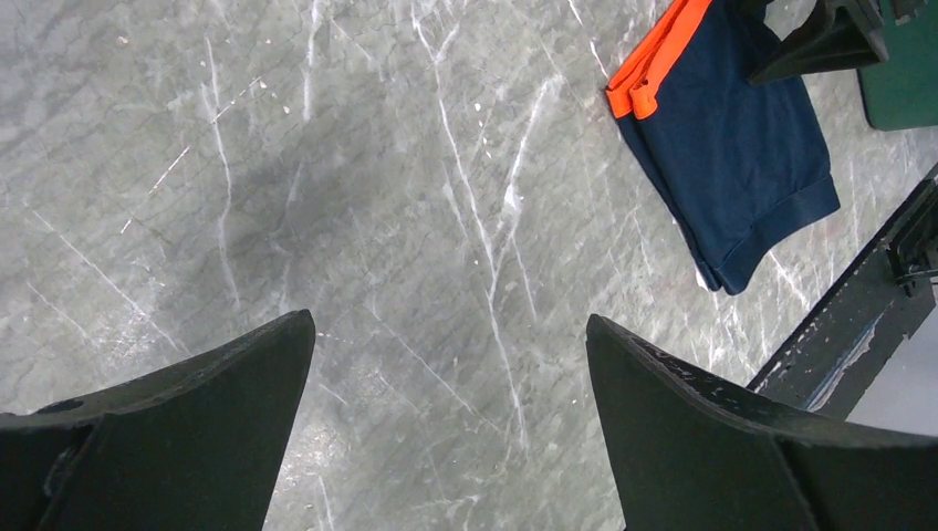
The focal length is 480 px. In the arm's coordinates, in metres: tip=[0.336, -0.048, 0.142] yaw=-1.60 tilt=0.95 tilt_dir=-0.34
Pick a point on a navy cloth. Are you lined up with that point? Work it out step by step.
Navy cloth: pixel (728, 146)
Where the gripper would land if it went straight down: (364, 297)
Gap right in the image ≈ 0.281 m
Gap up in the image ≈ 0.115 m
Image right, in the arm's axes = (cos(yaw), sin(yaw)) = (cos(-1.60), sin(-1.60)) = (-0.029, -1.000)
Image up, in the arm's axes = (-sin(yaw), cos(yaw)) = (1.000, -0.029)
Move = gap right × image right + gap up × image up = 0.281 × (-0.029, -1.000) + 0.115 × (1.000, -0.029) = (0.107, -0.284) m
New position = tip + move = (0.336, -0.048) + (0.107, -0.284) = (0.443, -0.332) m
Length of the move = √(0.107² + (-0.284)²) = 0.303 m
Lined up (within 0.02 m)? 0.303 ≥ 0.02, so no
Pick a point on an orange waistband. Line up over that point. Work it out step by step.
Orange waistband: pixel (636, 80)
Where the gripper would land if it went straight down: (364, 297)
Gap right in the image ≈ 0.180 m
Gap up in the image ≈ 0.147 m
Image right, in the arm's axes = (cos(yaw), sin(yaw)) = (cos(-1.60), sin(-1.60)) = (-0.029, -1.000)
Image up, in the arm's axes = (-sin(yaw), cos(yaw)) = (1.000, -0.029)
Move = gap right × image right + gap up × image up = 0.180 × (-0.029, -1.000) + 0.147 × (1.000, -0.029) = (0.142, -0.184) m
New position = tip + move = (0.336, -0.048) + (0.142, -0.184) = (0.478, -0.232) m
Length of the move = √(0.142² + (-0.184)²) = 0.232 m
Lined up before the move (within 0.02 m)? 0.232 ≥ 0.02, so no
